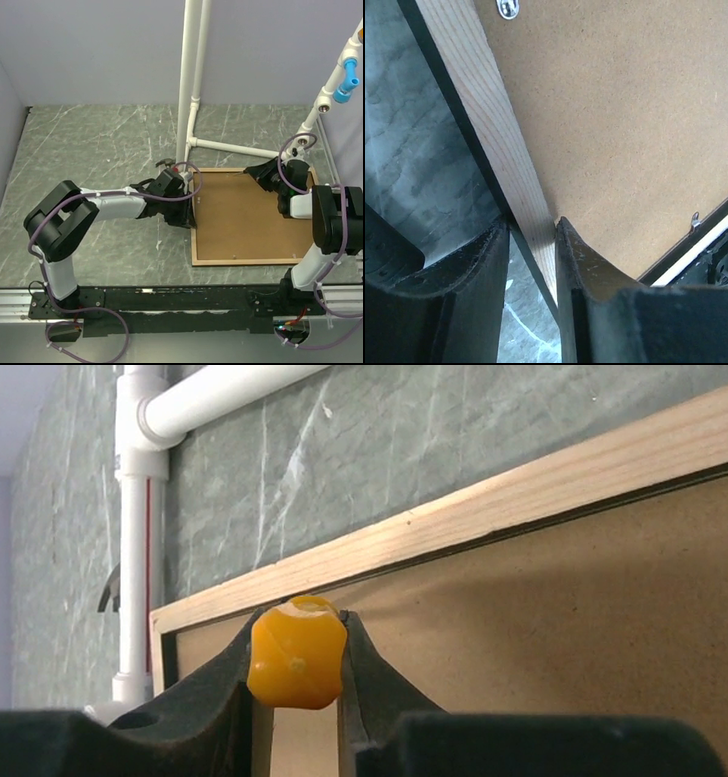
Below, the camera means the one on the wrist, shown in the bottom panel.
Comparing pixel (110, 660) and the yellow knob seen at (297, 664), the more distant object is pixel (110, 660).
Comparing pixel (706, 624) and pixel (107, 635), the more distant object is pixel (107, 635).
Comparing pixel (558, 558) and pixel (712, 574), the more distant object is pixel (558, 558).
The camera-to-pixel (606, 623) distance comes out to 13.1 cm.
